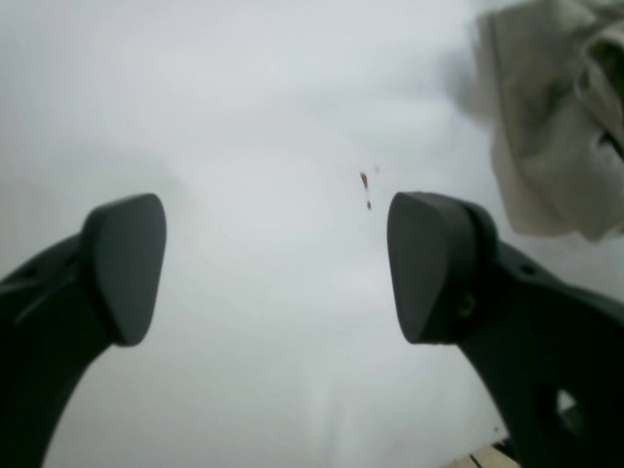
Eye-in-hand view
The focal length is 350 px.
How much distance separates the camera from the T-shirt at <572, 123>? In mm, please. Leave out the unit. 238
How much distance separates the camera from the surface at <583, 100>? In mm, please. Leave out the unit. 234
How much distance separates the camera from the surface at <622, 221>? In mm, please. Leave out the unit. 224
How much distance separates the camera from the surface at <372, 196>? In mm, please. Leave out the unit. 229
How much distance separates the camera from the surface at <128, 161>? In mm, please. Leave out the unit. 197
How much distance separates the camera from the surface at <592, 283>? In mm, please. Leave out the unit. 271
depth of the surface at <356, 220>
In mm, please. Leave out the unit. 225
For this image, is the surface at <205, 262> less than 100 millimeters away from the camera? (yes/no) no
